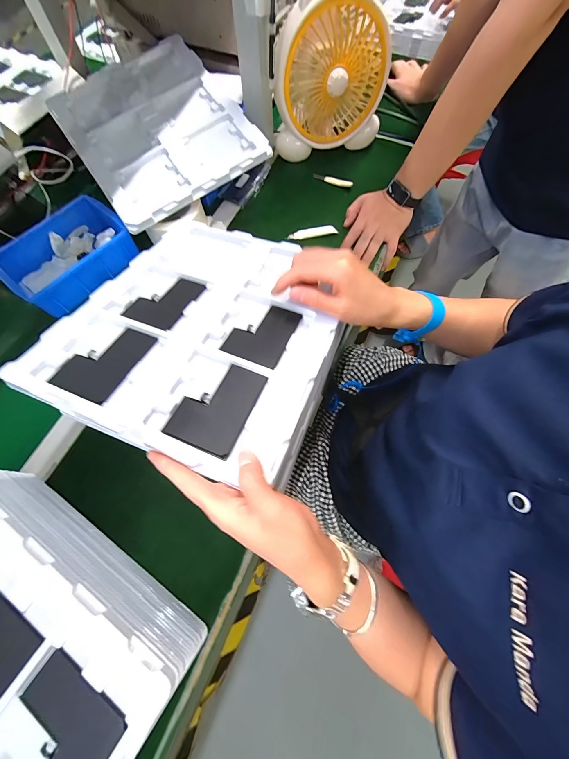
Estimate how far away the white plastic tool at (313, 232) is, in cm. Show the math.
Opposite edges: (287, 238), (337, 230)
Real span across the line of sight ≈ 9.6 cm
Span in the image = √((337 - 287)² + (238 - 230)²) = 51 px
Focal length ≈ 300 px
Distance from the camera = focal length × real span / span in the image = 300 × 9.6 / 51 = 56.5 cm
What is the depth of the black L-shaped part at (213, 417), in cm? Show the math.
Opposite edges: (234, 364), (192, 447)
Real span across the line of sight ≈ 8.8 cm
Span in the image = √((234 - 192)² + (447 - 364)²) = 93 px
Distance from the camera = focal length × real span / span in the image = 300 × 8.8 / 93 = 28.4 cm
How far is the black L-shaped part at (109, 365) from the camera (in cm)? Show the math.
Opposite edges: (48, 382), (157, 338)
Real span across the line of sight ≈ 12.2 cm
Span in the image = √((157 - 48)² + (382 - 338)²) = 118 px
Distance from the camera = focal length × real span / span in the image = 300 × 12.2 / 118 = 31.0 cm
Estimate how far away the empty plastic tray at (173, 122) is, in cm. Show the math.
Opposite edges: (96, 181), (235, 100)
Real span across the line of sight ≈ 28.1 cm
Span in the image = √((235 - 96)² + (181 - 100)²) = 161 px
Distance from the camera = focal length × real span / span in the image = 300 × 28.1 / 161 = 52.4 cm
